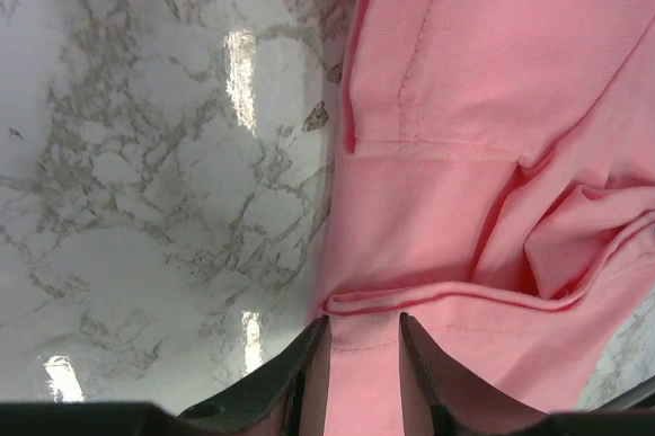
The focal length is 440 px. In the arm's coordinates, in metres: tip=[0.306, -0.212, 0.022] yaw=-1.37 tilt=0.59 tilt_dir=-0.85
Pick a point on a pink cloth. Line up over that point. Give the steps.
Pink cloth: at (520, 138)
Where the gripper would land: (354, 318)
Offset right in the image ≈ 0.054 m
Offset up in the image ≈ 0.056 m
Image right, in the arm's axes = (cos(yaw), sin(yaw)) = (cos(-1.37), sin(-1.37)) = (0.199, -0.980)
Image up, in the arm's axes = (-sin(yaw), cos(yaw)) = (0.980, 0.199)
Move = offset right × image right + offset up × image up = 0.054 × (0.199, -0.980) + 0.056 × (0.980, 0.199) = (0.066, -0.042) m
New position = tip + move = (0.306, -0.212) + (0.066, -0.042) = (0.372, -0.254) m
Length of the move = √(0.066² + (-0.042)²) = 0.078 m
Lined up before the move (within 0.02 m)? 0.078 ≥ 0.02, so no
